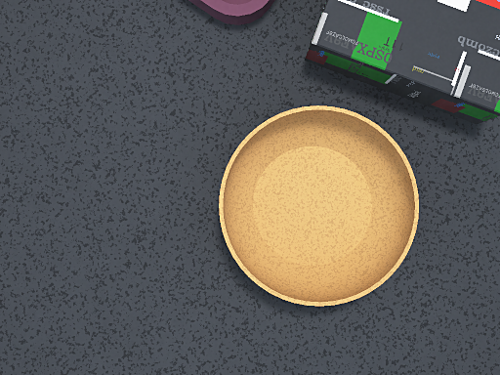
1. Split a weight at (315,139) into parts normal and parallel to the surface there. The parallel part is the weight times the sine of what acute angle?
41 deg
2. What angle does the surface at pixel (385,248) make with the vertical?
31 deg
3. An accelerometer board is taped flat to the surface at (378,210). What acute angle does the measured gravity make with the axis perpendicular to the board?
40 deg
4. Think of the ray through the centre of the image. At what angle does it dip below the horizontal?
88 deg
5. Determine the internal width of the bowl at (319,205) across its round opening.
5 inches
